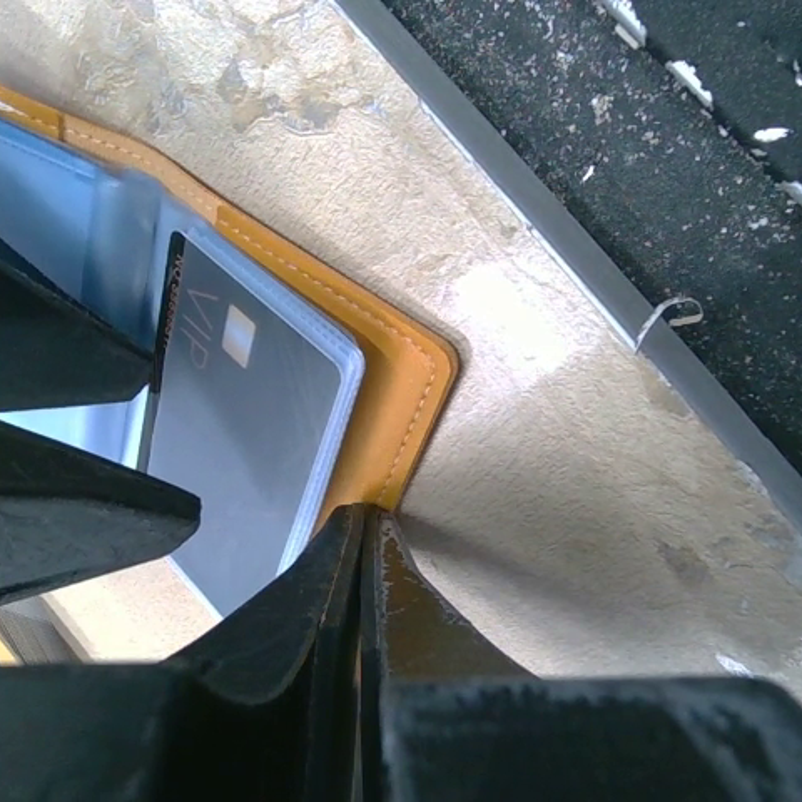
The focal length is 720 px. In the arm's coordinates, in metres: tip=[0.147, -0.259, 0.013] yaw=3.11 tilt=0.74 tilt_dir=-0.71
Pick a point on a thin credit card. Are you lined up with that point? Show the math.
Thin credit card: at (261, 363)
Where the gripper would land if it went straight down: (387, 509)
Offset right in the image ≈ -0.023 m
Offset up in the image ≈ 0.031 m
Image right, in the arm's axes = (cos(yaw), sin(yaw)) = (cos(3.11), sin(3.11)) = (-1.000, 0.032)
Image up, in the arm's axes = (-sin(yaw), cos(yaw)) = (-0.032, -1.000)
Move = offset right × image right + offset up × image up = -0.023 × (-1.000, 0.032) + 0.031 × (-0.032, -1.000) = (0.022, -0.032) m
New position = tip + move = (0.147, -0.259) + (0.022, -0.032) = (0.169, -0.291) m
Distance to move = √(0.022² + (-0.032)²) = 0.039 m
Lined up (within 0.02 m)? 0.039 ≥ 0.02, so no
